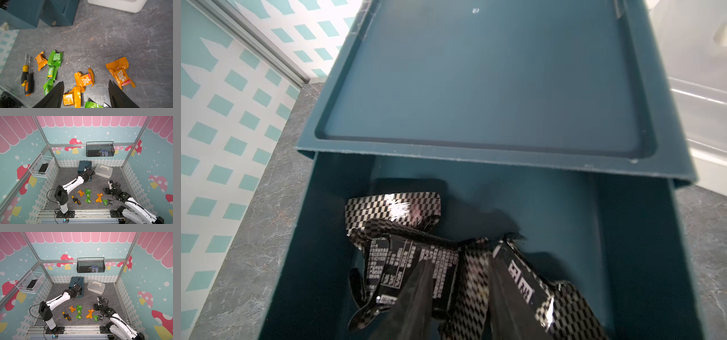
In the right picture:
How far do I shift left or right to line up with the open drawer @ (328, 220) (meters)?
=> left 0.082
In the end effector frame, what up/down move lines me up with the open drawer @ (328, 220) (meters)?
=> up 0.003
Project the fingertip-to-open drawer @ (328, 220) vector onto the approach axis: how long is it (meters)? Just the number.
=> 0.032
